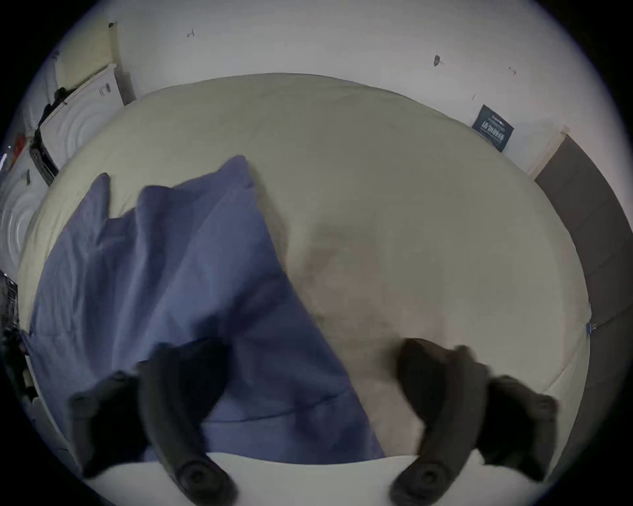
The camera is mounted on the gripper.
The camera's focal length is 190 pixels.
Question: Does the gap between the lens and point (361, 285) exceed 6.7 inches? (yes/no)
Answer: No.

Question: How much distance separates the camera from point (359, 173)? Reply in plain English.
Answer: 6.7 inches from the camera.

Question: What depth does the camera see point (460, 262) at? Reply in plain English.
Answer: It's roughly 5.3 inches from the lens.

